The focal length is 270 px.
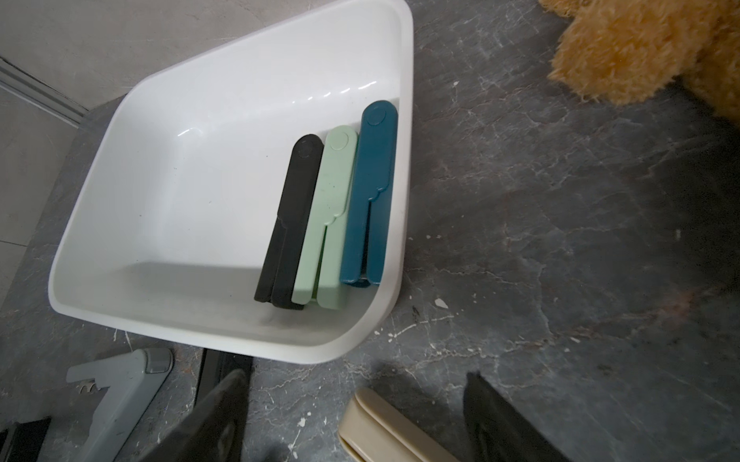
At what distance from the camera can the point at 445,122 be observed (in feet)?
0.758

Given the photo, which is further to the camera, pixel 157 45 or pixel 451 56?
pixel 157 45

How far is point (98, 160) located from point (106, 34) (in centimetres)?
30.5

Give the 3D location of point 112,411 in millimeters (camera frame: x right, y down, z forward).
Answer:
(-230, 151, 225)

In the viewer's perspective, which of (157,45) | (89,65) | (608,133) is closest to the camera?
(608,133)

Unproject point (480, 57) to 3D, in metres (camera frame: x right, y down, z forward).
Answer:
(0.096, -0.142, 0.239)

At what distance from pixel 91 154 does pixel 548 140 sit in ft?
2.263

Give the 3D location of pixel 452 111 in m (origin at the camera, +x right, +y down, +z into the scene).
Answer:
(0.070, -0.096, 0.232)

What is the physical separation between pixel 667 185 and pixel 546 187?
2.36 inches

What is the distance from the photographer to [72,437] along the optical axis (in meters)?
0.270

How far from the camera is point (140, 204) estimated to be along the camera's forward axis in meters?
0.304

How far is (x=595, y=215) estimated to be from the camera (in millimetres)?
175

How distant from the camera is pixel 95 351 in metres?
0.297

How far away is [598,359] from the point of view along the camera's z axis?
153mm

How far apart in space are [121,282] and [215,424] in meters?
0.313

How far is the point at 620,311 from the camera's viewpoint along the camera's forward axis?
157 millimetres

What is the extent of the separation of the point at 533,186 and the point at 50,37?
2.447ft

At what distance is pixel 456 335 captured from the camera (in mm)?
179

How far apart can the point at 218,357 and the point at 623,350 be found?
262 millimetres

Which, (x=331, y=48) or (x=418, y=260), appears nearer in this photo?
(x=418, y=260)

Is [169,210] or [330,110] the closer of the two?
[330,110]

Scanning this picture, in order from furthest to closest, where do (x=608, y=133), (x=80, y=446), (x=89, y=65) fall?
1. (x=89, y=65)
2. (x=80, y=446)
3. (x=608, y=133)

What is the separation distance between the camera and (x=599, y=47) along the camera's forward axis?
134mm
